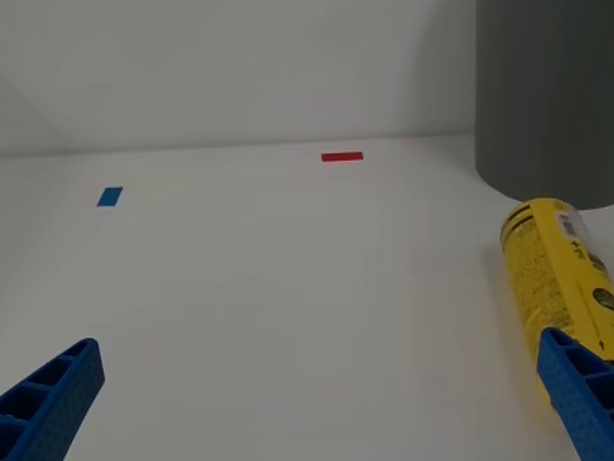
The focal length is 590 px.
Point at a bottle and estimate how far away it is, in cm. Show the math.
Location: (575, 293)
Edges: (523, 328), (612, 285)
Size in pixels = √((612 - 523)² + (328 - 285)²) = 99 px
Physical size ≈ 6.2 cm
Distance from the camera = focal length · physical size / size in pixels = 590 · 6.2 / 99 = 36.9 cm
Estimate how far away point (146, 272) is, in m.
0.492
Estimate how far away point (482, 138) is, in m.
0.585
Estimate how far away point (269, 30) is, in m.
0.628
